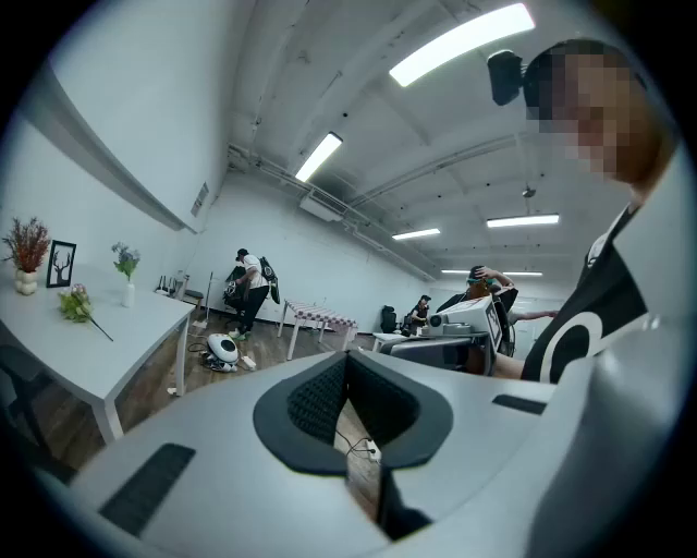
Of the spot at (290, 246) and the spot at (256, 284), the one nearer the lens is the spot at (256, 284).
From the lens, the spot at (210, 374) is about 1.17 metres away.
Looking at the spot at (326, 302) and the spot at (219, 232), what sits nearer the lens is the spot at (219, 232).
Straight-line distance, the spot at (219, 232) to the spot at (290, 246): 1.52 metres.
